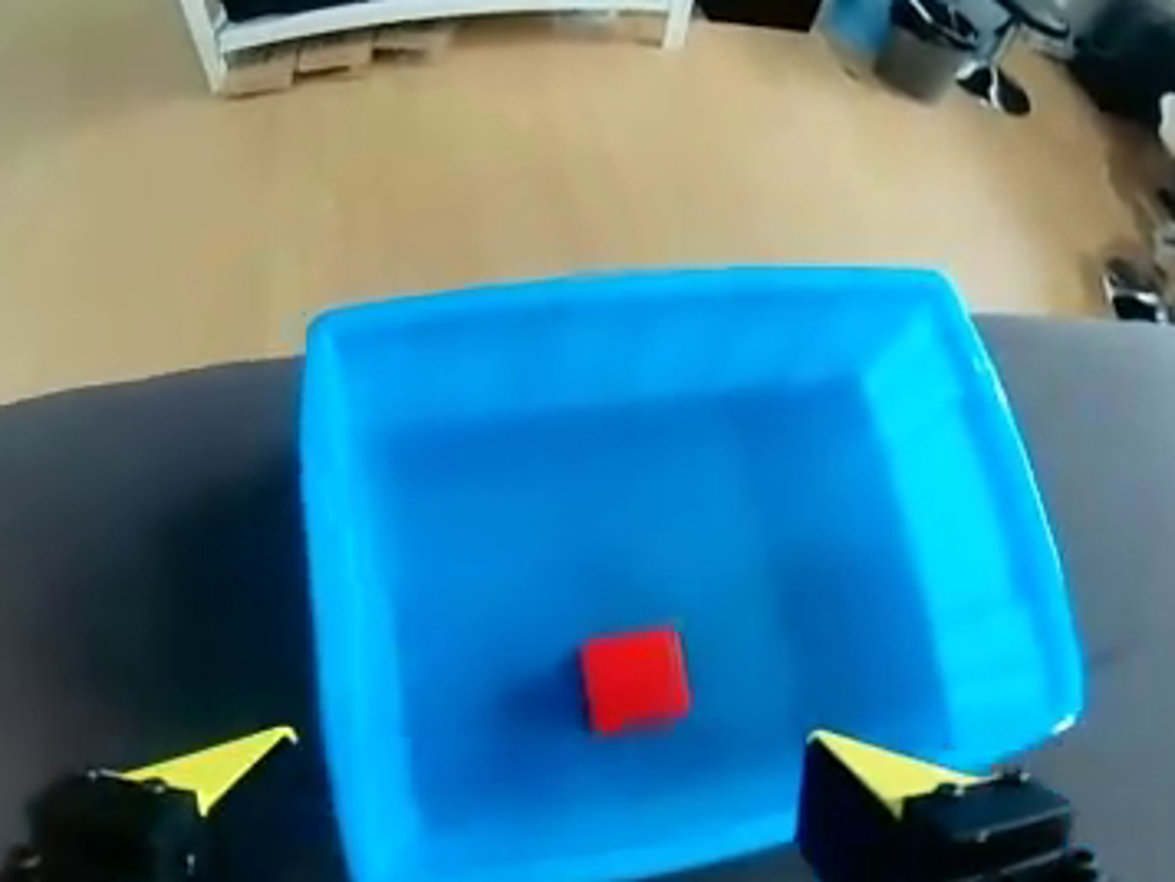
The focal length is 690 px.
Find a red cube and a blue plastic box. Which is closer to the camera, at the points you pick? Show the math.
Red cube: pixel (636, 686), depth ≈ 20.1 cm
Blue plastic box: pixel (768, 465), depth ≈ 26.2 cm
Depths: 20.1 < 26.2
Closer to the camera: red cube
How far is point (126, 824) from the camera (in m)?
0.06
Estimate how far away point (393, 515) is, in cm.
24.2
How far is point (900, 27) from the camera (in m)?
1.28
